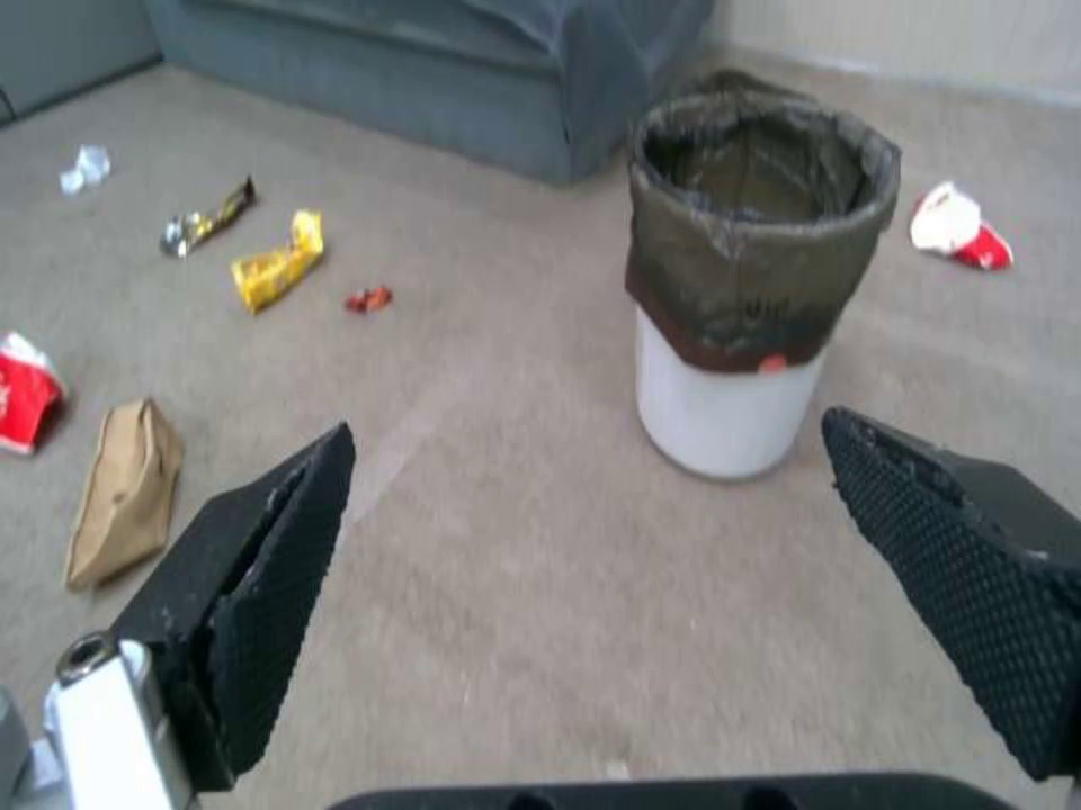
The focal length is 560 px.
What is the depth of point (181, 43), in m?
1.600
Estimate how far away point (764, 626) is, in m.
0.520
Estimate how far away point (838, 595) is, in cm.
53.5
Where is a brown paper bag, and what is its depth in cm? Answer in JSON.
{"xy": [122, 524], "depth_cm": 57.0}
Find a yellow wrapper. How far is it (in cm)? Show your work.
Position in the image: (265, 277)
Endpoints: (239, 293), (321, 227)
Size in the image = √((321 - 239)² + (293 - 227)²) = 105 px
Real size ≈ 16.9 cm
Depth = focal length × real size / size in the image = 560 × 16.9 / 105 = 90.1 cm
